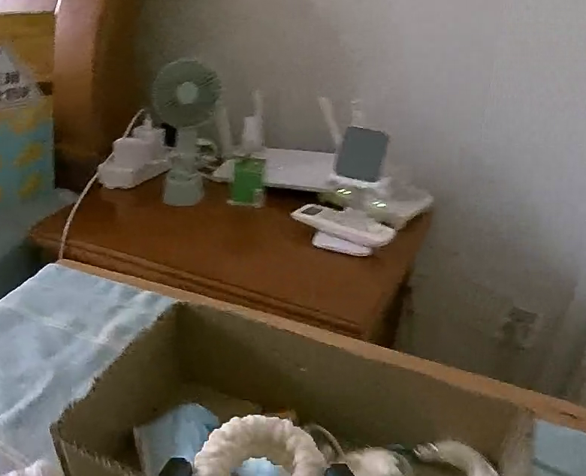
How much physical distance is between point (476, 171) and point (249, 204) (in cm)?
36.8

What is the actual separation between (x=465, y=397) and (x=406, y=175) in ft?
2.15

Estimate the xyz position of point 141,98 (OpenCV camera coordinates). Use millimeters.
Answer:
(-275, -267, 1002)

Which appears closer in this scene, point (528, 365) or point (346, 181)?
point (346, 181)

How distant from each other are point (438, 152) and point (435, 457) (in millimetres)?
662

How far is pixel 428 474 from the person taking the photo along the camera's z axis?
0.982 ft

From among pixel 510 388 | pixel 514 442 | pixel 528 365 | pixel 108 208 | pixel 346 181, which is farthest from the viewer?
pixel 528 365

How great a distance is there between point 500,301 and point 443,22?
48.0cm

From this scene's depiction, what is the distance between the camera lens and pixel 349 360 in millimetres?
320

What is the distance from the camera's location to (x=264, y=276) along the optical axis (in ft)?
2.11

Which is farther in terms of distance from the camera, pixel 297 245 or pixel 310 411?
pixel 297 245

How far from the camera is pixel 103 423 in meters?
0.28

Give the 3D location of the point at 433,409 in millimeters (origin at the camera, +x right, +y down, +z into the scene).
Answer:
(83, 97, 308)

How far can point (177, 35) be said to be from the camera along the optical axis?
96.4 centimetres

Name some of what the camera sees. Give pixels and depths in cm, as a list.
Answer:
- wooden nightstand (249, 255): 68.4 cm
- open cardboard box (437, 390): 30.5 cm

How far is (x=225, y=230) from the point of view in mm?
740

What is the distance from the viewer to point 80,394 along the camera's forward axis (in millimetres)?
360

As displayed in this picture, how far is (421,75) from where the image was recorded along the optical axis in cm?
85.2
